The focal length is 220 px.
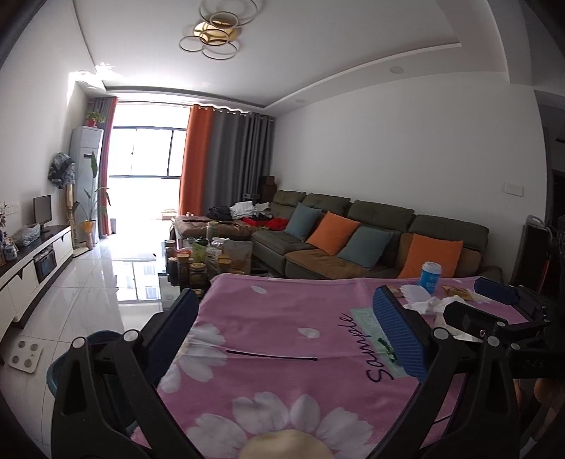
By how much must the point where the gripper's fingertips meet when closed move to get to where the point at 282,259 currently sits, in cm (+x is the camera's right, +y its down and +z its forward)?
(-2.4, 24.3, 180.2)

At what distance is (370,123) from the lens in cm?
220.5

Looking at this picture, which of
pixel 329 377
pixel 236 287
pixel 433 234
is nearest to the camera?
pixel 329 377

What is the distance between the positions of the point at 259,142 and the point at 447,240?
11.634 ft

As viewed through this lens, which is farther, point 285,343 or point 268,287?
point 268,287

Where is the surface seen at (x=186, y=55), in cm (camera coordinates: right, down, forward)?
(-111.8, -195.8, 167.5)

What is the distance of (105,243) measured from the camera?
2.491 meters

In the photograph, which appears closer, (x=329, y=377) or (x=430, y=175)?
(x=329, y=377)

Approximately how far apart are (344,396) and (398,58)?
240.9 cm

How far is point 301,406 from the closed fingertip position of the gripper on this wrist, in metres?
0.171

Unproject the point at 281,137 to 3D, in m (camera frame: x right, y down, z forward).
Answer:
(-0.064, -1.681, 3.772)

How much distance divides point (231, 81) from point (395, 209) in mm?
2710

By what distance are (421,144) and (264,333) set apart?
2.176 m

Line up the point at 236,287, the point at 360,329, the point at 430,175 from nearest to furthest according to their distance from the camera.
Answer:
1. the point at 360,329
2. the point at 236,287
3. the point at 430,175

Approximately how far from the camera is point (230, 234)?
7.968 feet

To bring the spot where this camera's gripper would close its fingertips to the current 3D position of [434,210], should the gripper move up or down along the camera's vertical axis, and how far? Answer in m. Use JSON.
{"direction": "up", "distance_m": 0.190}

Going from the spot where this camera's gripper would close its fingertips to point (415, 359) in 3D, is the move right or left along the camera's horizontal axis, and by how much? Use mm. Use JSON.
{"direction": "right", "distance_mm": 51}

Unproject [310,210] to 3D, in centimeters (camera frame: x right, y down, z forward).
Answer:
(29.4, -20.5, 246.2)

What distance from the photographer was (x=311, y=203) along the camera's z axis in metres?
2.651

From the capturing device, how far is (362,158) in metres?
2.324

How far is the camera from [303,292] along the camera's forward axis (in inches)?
18.59

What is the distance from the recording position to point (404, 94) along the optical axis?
1.780 meters

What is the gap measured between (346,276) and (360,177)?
4.484 ft

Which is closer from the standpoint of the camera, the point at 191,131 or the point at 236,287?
the point at 236,287

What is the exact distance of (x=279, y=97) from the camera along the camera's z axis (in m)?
3.134

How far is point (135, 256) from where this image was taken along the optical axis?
7.584 feet

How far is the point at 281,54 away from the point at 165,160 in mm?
2755
